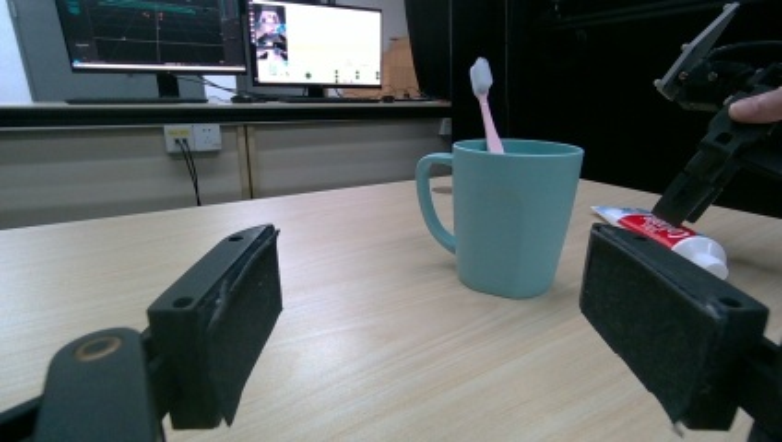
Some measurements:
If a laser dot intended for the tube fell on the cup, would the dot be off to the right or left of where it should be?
left
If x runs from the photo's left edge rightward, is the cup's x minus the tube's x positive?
no
